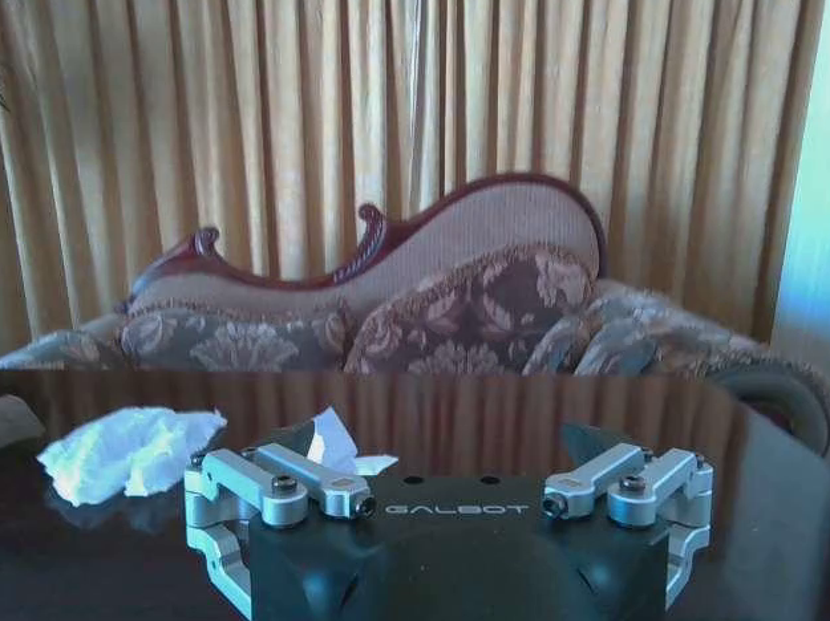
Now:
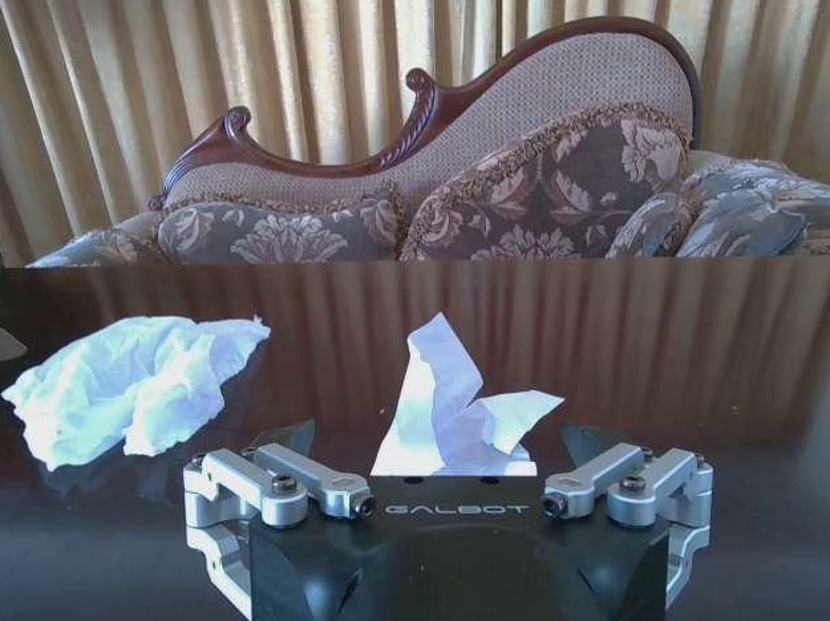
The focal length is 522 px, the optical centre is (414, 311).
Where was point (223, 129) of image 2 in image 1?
[193, 245]
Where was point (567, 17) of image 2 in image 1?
[498, 167]
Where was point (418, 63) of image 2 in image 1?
[371, 196]
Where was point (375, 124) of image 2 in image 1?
[331, 245]
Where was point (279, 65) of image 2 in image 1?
[249, 191]
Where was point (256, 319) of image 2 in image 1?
[217, 412]
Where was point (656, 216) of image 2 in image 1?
[559, 338]
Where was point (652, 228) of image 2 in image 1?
[555, 347]
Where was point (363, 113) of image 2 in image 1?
[321, 235]
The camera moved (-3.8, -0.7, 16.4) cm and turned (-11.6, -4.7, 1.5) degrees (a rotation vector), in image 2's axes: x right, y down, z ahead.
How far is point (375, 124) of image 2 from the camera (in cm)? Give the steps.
Match in image 1: (331, 245)
Lens distortion: small
Without the rotation = (331, 245) rotated by (11.6, 4.7, -1.5) degrees = (369, 136)
Shift in y = 136 - 124 = 12 px
Pixels from centre = 136 - 311 = -175 px
Depth = (focal length * move down - pixels from centre * move ahead) / shift = (522 * (-0.7) - (-175) * 16.4) / 12 = (-365.4 - (-2870)) / 12 = 2504.6 / 12 = 208.7 cm
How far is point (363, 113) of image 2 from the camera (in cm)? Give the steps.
Match in image 1: (321, 235)
Lens distortion: small
Without the rotation = (321, 235) rotated by (11.6, 4.7, -1.5) degrees = (358, 126)
Shift in y = 126 - 113 = 13 px
Pixels from centre = 126 - 311 = -185 px
Depth = (focal length * move down - pixels from centre * move ahead) / shift = (522 * (-0.7) - (-185) * 16.4) / 13 = (-365.4 - (-3034)) / 13 = 2668.6 / 13 = 205.3 cm
